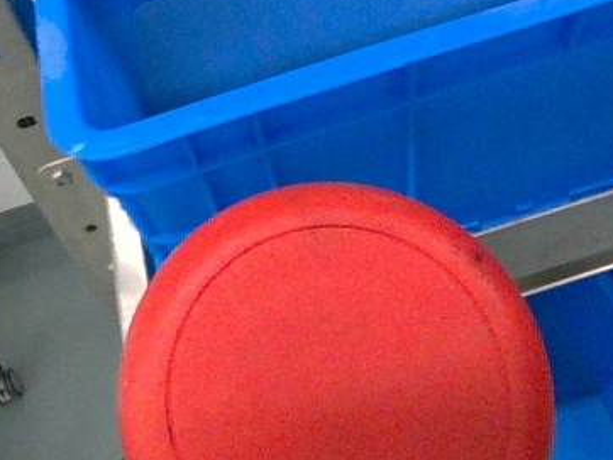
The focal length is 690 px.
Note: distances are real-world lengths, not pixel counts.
Can you estimate how far pixel column 481, row 48 is from pixel column 407, row 262?
~8.9 inches
is pixel column 7, row 376 behind pixel column 148, row 437 depth-wise
Write 1 for yes and 0 for no.
1
I want to know how far pixel column 481, row 48 is from the camera.
~10.5 inches
please estimate depth for pixel column 344, row 364
~2.4 inches
